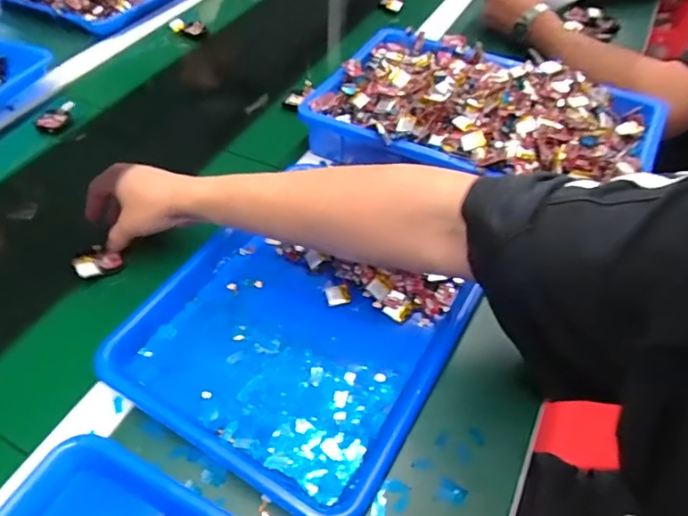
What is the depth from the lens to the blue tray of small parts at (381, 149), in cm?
60.0
